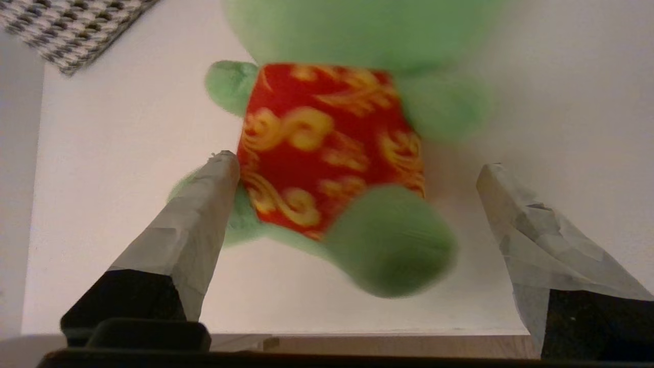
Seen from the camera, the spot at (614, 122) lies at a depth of 14cm.
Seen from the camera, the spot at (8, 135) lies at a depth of 45cm.
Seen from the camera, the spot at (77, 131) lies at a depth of 40cm.
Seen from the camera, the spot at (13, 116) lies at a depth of 46cm.
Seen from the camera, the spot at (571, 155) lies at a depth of 14cm.
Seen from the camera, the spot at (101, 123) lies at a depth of 37cm.
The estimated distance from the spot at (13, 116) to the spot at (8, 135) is 3cm.
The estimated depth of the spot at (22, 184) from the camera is 45cm.
